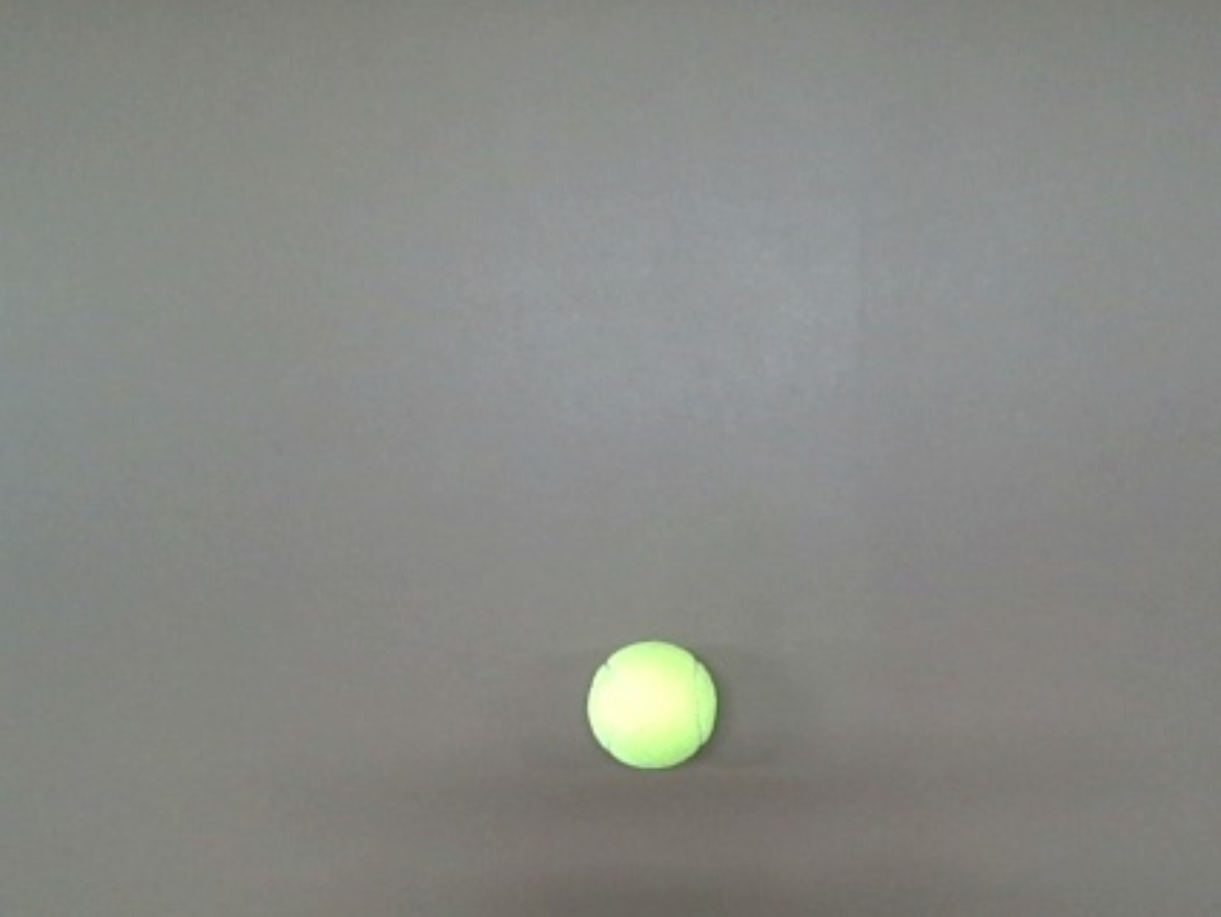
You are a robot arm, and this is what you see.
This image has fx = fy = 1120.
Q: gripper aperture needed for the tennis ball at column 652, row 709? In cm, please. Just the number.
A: 6.8
